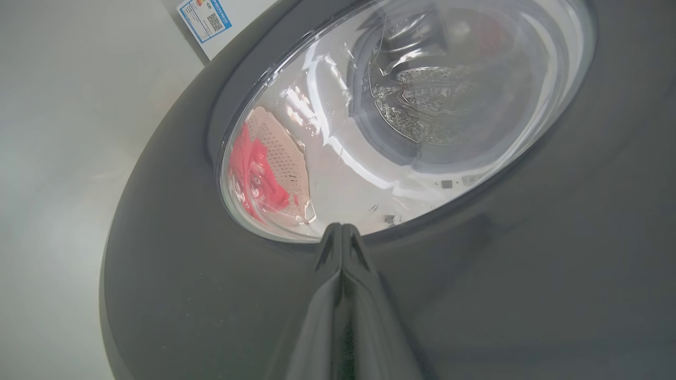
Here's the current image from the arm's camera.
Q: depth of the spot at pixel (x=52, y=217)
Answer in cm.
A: ~34.7 centimetres
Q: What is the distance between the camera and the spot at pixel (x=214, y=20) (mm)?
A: ~403 millimetres
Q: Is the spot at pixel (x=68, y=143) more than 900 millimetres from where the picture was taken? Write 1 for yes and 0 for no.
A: 0
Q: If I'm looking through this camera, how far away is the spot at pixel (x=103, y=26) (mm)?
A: ~404 millimetres
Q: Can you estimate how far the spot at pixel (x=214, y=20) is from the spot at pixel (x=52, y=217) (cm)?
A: ~38.5 centimetres
